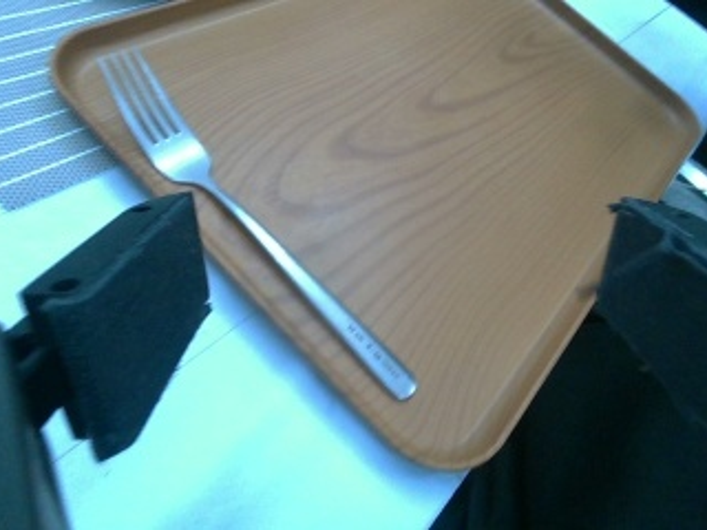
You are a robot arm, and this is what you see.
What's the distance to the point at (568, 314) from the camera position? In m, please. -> Its depth is about 0.241 m.
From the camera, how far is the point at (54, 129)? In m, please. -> The depth is 0.215 m.
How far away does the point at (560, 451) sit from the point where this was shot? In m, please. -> That's 0.243 m.
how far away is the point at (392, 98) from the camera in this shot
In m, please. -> Looks like 0.283 m.
